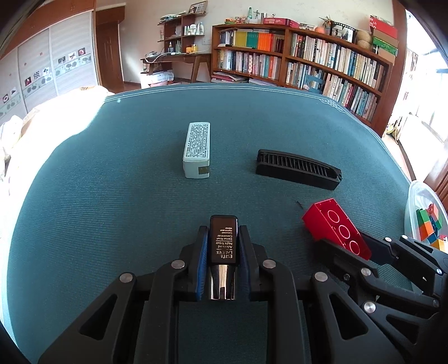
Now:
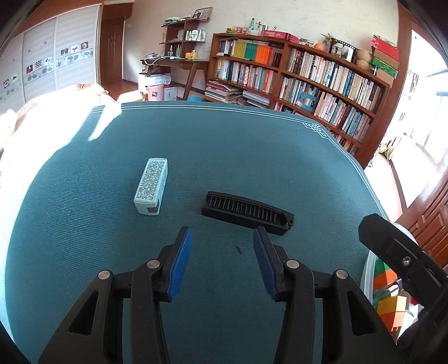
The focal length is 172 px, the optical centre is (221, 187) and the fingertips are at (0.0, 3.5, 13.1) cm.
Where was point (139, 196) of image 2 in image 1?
[189, 155]
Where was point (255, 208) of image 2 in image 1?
[306, 163]
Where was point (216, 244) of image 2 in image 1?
[277, 200]
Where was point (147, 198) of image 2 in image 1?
[199, 156]
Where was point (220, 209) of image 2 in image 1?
[275, 165]
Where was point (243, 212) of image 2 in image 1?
[297, 167]
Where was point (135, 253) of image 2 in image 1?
[191, 218]
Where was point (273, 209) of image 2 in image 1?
[322, 165]
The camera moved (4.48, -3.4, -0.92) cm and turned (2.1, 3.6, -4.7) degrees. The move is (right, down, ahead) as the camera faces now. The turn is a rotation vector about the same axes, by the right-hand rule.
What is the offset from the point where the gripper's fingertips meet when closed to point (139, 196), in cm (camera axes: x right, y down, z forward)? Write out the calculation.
Same point in image 1: (189, 155)
Lens distortion: too large to triangulate
Depth ≈ 15.4 cm
Right of the camera ≈ -8.0 cm
Down from the camera ≈ 0.9 cm
Offset = (right, down, depth) − fingertips = (-8.0, 0.9, 15.4) − (0.0, 3.5, 13.1) = (-8.0, -2.6, 2.3) cm
If I closed now, would that point be between the fingertips? no
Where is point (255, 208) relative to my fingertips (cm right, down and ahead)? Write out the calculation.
Same point in image 1: (306, 163)
Lens distortion: too large to triangulate
Depth ≈ 18.0 cm
Right of the camera = (x − centre x) × depth ÷ focal length = (255 − 221) × 18.0 ÷ 172 = 3.6 cm
Down from the camera = (y − centre y) × depth ÷ focal length = (208 − 187) × 18.0 ÷ 172 = 2.2 cm
Offset = (right, down, depth) − fingertips = (3.6, 2.2, 18.0) − (0.0, 3.5, 13.1) = (3.6, -1.3, 4.9) cm
If I closed now, would that point be between the fingertips? no
